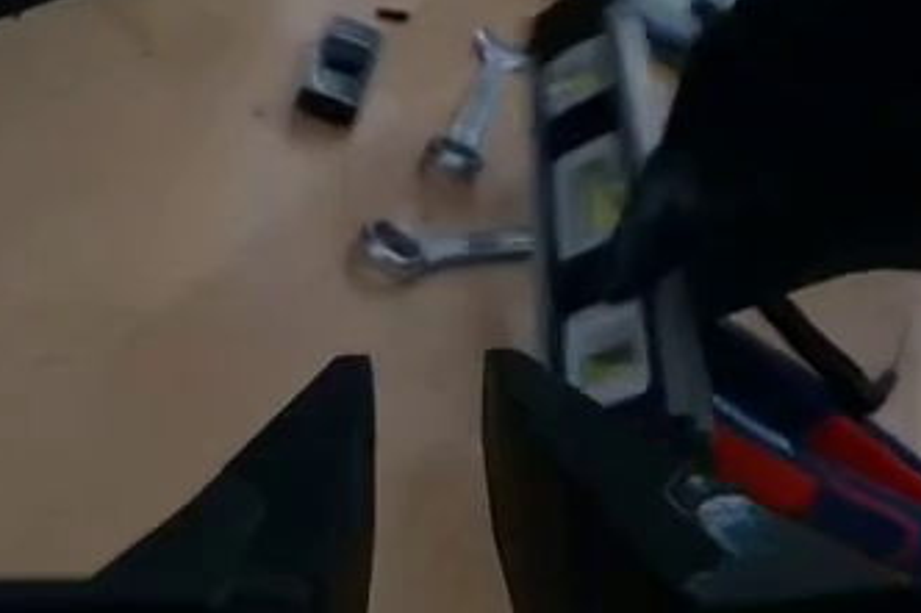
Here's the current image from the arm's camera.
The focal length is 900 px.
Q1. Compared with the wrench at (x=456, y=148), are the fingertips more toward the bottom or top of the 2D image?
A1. bottom

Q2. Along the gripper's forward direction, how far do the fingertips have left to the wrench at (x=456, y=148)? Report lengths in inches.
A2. 9.3 in

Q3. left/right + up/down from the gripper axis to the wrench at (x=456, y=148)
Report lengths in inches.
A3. 1.3 in right; 1.2 in down

